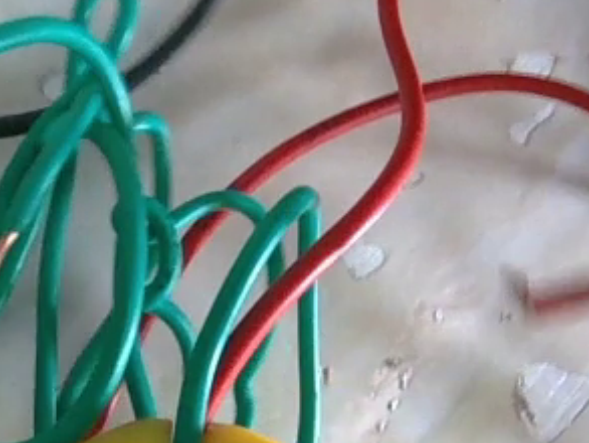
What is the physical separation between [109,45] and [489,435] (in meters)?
0.090

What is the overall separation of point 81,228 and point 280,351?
3.7 cm

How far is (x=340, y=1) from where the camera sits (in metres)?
0.134

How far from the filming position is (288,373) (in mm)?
128

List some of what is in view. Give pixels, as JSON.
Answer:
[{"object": "red cable", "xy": [511, 83]}]

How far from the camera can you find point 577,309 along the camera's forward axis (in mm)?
147

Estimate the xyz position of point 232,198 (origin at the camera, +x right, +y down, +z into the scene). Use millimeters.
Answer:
(-9, -3, 111)

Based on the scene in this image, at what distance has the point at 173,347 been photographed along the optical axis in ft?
0.398

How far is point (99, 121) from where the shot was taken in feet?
0.311

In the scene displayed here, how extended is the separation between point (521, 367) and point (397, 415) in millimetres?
24

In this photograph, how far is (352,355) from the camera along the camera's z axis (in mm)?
132

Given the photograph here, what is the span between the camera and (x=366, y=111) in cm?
13.2

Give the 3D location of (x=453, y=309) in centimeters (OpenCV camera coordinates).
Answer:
(2.6, 1.4, 13.9)

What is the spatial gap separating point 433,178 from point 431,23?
0.088ft

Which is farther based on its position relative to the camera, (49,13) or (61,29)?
(49,13)

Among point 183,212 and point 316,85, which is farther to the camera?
point 316,85

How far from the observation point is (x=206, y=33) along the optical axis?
12.5 centimetres

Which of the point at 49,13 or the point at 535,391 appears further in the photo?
the point at 535,391
